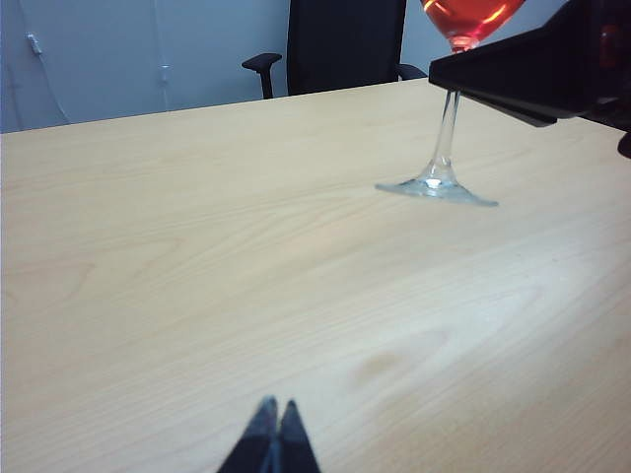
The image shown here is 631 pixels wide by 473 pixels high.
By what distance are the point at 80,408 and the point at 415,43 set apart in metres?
2.30

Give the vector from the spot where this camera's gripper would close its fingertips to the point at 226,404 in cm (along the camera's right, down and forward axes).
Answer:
(-4.8, 6.0, 16.9)

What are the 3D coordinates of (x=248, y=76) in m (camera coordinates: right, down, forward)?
(-0.339, -0.731, 2.030)

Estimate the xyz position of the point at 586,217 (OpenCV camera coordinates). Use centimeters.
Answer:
(27.3, -2.1, 46.9)

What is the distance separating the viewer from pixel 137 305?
0.33m

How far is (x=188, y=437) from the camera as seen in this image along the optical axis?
0.25 metres

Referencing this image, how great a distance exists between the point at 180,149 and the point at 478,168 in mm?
386

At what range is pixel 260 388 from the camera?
10.77 inches

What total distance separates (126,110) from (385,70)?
1096 millimetres

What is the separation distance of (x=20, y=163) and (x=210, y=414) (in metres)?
0.45

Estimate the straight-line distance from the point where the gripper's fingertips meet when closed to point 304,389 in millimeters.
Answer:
188

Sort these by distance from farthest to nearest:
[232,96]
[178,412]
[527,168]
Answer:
[232,96], [527,168], [178,412]

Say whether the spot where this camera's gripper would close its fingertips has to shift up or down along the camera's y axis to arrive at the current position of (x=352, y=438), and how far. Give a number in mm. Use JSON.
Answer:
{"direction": "down", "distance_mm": 73}

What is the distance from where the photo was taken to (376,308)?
1.108 ft

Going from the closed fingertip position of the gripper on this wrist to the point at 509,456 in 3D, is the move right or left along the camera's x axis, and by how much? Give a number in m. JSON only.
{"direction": "right", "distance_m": 0.109}

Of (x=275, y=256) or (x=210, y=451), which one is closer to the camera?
(x=210, y=451)

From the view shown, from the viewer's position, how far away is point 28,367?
28.2 cm

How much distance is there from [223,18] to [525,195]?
5.628 ft

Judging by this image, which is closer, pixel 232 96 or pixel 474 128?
pixel 474 128

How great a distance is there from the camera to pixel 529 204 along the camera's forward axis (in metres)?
0.49

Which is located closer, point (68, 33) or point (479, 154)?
point (479, 154)

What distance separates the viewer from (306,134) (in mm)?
654

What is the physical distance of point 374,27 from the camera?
1.91 m

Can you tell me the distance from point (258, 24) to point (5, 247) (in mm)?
1820

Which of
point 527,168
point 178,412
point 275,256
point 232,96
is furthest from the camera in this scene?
point 232,96

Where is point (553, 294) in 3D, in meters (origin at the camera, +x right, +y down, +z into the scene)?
(0.184, 0.045, 0.361)

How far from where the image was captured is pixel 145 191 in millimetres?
486
